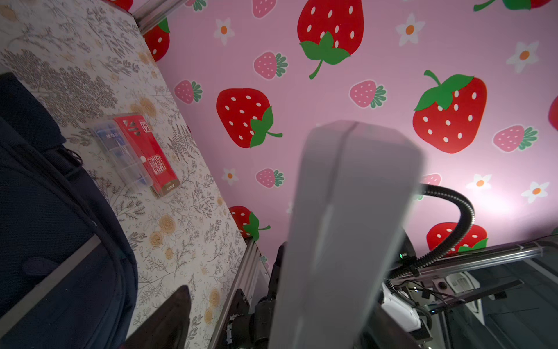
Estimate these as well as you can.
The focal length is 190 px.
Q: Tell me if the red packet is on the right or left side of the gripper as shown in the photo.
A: Left
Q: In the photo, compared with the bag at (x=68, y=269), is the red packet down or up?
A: Up
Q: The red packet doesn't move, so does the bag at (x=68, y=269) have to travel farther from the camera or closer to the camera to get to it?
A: Farther
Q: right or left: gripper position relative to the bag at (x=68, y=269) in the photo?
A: Right
